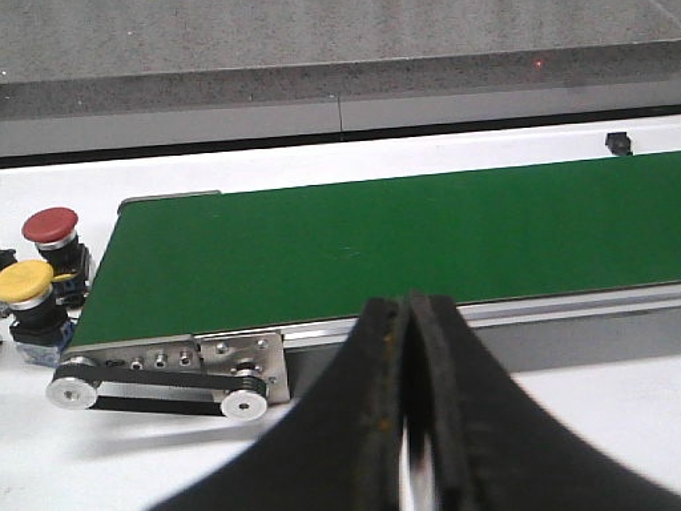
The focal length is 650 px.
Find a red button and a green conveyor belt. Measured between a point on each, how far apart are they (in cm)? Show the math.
Red button: at (47, 226), depth ≈ 48.5 cm
Green conveyor belt: at (209, 262), depth ≈ 45.4 cm
Difference in the image plane ≈ 13.0 cm
Depth difference = 48.5 - 45.4 = 3.1 cm
Straight-line distance = sqrt(difference in the image plane^2 + depth difference^2) = sqrt(13.0^2 + 3.1^2) = 13.4 cm
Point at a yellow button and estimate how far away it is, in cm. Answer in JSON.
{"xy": [23, 280], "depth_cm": 43.8}
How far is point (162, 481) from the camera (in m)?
0.40
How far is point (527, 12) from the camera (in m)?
0.75
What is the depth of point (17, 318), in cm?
44.6
